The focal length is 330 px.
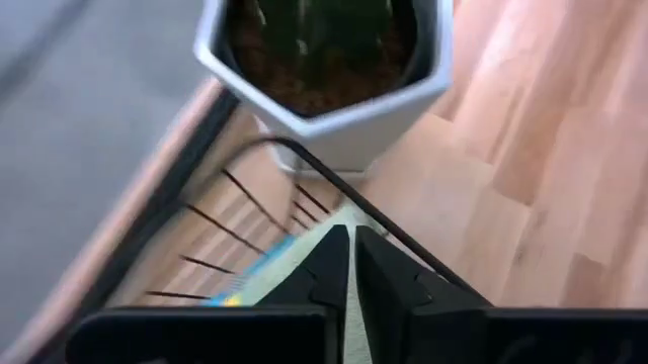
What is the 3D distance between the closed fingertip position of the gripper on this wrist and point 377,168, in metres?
0.200

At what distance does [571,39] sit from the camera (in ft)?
1.091

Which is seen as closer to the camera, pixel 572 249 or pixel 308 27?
pixel 308 27

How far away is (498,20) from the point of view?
0.341 metres

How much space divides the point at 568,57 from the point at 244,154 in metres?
0.337

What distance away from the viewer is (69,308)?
272 mm

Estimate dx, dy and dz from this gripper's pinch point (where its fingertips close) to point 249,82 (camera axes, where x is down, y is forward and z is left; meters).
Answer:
(-0.073, 0.063, 0.051)

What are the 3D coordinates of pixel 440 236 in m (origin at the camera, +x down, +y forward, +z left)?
(0.045, 0.286, -0.100)

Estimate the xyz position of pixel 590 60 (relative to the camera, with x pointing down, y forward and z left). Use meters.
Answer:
(-0.126, 0.326, -0.265)

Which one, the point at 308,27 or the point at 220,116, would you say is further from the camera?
the point at 220,116

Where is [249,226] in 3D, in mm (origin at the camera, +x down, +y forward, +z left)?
(37, 291, 68)

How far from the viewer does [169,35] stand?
14.26 inches

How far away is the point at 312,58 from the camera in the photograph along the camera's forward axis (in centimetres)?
16.9

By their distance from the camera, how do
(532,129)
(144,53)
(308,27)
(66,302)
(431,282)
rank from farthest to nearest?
1. (144,53)
2. (532,129)
3. (66,302)
4. (308,27)
5. (431,282)

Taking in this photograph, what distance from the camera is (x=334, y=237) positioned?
9.3cm

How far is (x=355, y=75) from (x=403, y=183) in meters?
0.148

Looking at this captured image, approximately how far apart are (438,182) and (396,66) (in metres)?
0.154

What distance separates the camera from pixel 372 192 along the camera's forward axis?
0.297 m

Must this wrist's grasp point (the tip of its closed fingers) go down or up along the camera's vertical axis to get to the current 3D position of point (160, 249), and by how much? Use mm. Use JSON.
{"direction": "down", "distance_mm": 37}

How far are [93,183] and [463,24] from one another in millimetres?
408

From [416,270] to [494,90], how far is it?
0.308m

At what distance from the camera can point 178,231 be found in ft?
0.952

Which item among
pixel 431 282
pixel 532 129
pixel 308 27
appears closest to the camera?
pixel 431 282

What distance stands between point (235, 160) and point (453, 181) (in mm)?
202

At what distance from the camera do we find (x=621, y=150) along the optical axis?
0.300 meters

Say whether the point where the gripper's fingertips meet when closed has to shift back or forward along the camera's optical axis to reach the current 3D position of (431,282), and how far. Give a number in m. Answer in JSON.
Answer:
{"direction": "back", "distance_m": 0.043}
